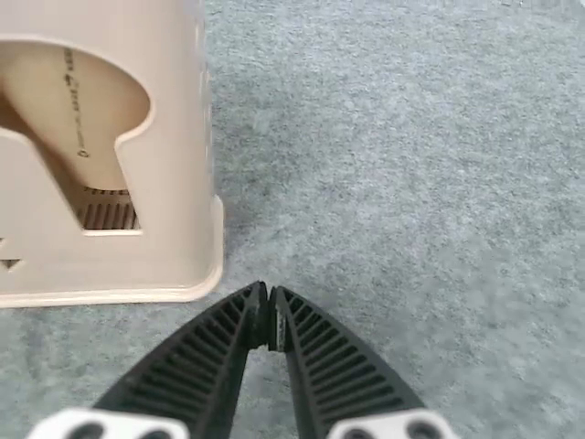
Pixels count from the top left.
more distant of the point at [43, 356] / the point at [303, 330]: the point at [43, 356]
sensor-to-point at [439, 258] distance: 20.4 centimetres
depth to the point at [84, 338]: 16.9 centimetres
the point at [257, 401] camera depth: 16.1 centimetres
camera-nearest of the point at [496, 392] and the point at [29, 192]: the point at [29, 192]
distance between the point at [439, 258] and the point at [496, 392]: 6.2 centimetres
